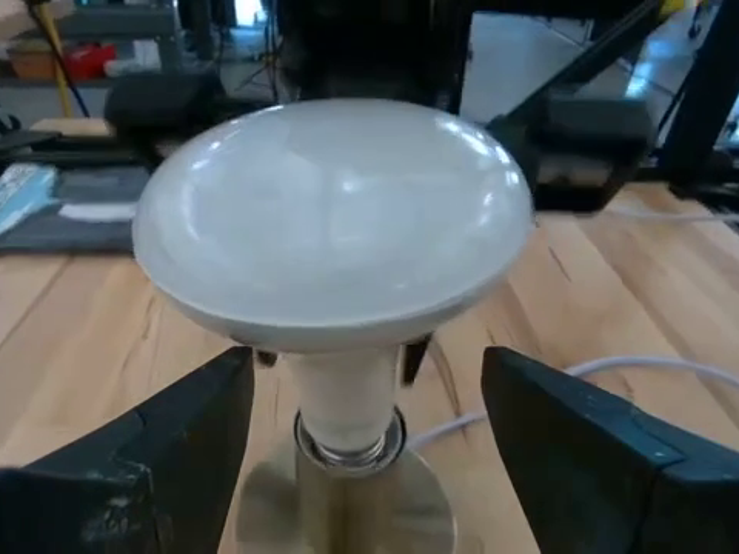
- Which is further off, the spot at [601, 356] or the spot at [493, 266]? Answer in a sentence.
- The farther one is the spot at [601, 356].
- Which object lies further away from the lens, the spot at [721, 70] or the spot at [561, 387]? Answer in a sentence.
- I'd go with the spot at [721, 70].
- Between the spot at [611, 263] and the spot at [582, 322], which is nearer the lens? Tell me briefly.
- Going with the spot at [582, 322].
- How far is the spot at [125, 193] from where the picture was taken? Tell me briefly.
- Roughly 45.7 centimeters from the viewpoint.
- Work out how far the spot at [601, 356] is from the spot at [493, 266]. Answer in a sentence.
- I'd say 27.8 centimeters.
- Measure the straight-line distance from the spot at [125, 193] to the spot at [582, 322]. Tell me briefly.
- 40.8 centimeters or so.
